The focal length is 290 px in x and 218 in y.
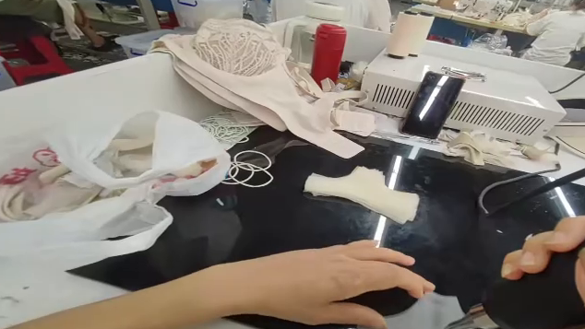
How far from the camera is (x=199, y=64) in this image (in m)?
0.423

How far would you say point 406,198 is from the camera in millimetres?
349

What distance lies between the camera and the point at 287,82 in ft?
1.615

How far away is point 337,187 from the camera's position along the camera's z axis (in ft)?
1.221

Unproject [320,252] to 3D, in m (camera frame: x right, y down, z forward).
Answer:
(0.027, 0.107, 0.256)

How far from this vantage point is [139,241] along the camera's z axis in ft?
0.803

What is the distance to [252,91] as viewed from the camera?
1.478 ft

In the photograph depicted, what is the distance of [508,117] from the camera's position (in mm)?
502

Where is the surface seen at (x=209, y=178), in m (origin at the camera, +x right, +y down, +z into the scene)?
(-0.088, 0.022, 0.340)

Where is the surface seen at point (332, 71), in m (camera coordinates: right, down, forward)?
(0.095, -0.278, 0.646)

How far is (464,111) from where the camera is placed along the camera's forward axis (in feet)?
1.742

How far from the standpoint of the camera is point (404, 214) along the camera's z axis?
13.30 inches
